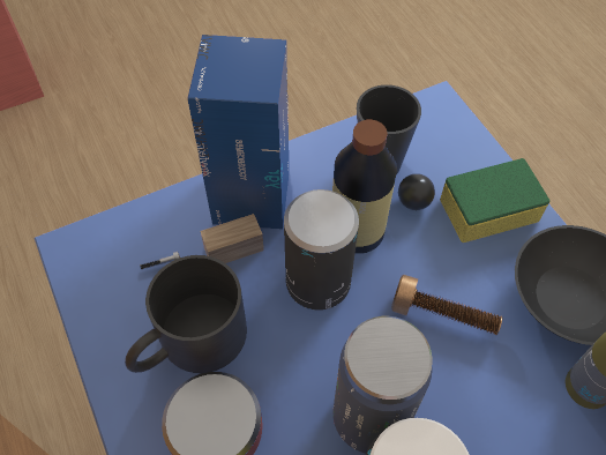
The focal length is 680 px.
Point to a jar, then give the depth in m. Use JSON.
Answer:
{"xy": [380, 379], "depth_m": 0.493}

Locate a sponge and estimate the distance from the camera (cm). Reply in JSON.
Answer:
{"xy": [493, 200], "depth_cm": 70.6}

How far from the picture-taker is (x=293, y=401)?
2.085 ft

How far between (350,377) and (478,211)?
0.278m

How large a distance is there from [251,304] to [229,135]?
17.8 centimetres

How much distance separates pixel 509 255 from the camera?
28.28 inches

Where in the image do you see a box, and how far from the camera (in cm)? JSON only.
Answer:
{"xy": [242, 127], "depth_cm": 59.7}

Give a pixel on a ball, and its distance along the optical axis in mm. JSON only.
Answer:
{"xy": [416, 192], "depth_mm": 718}

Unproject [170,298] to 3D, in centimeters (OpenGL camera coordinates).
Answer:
(-12.7, -6.8, -66.2)

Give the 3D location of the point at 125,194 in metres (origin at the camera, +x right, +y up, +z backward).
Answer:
(-0.426, 0.079, -1.649)

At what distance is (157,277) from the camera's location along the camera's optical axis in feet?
2.022

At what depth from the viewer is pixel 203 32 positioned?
194.8 cm

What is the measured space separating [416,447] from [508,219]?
0.315m

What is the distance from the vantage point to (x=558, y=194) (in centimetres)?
165.4

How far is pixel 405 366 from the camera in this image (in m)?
0.499

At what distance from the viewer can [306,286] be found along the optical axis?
25.29 inches

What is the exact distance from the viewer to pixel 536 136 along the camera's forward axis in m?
1.751

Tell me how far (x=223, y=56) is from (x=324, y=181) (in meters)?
0.219
